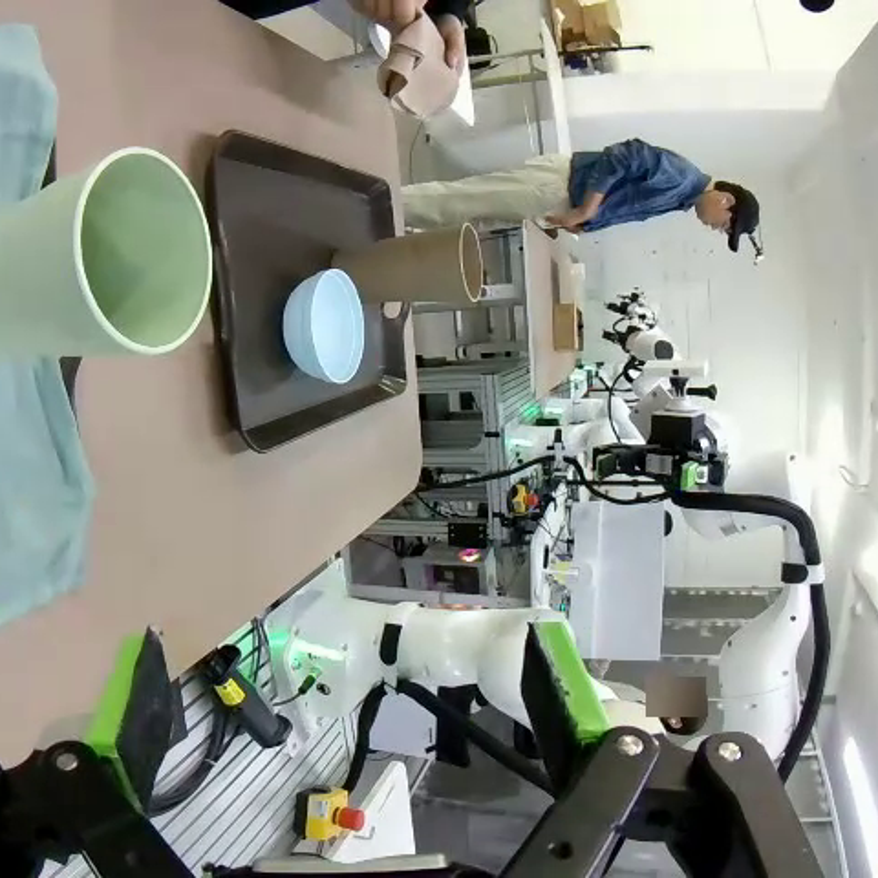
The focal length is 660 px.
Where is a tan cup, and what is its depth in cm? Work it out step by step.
Position in the image: (408, 266)
Endpoints: (402, 236), (414, 304)
Size in pixels = √((414 − 402)² + (304 − 236)²) = 69 px
Real size ≈ 7.7 cm
Distance = focal length × real size ÷ size in pixels = 660 × 7.7 ÷ 69 = 73.7 cm
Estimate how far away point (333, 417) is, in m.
0.713
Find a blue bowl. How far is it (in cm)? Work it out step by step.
Position in the image: (326, 324)
Endpoints: (323, 271), (323, 381)
Size in pixels = 381 − 271 = 110 px
Real size ≈ 10.5 cm
Distance = focal length × real size ÷ size in pixels = 660 × 10.5 ÷ 110 = 63.0 cm
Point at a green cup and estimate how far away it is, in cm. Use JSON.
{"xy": [63, 256], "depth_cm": 22.0}
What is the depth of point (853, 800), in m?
2.617
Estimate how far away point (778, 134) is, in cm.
336.9
